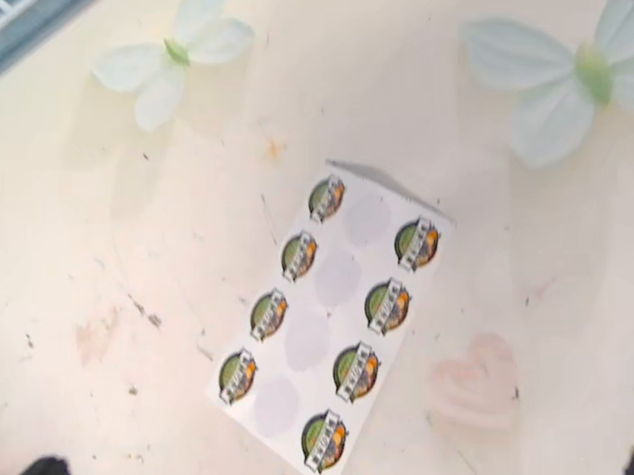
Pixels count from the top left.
Input: For my lab report, what is the width of the sticker sheet, in cm? Round it.
Output: Approximately 8 cm.
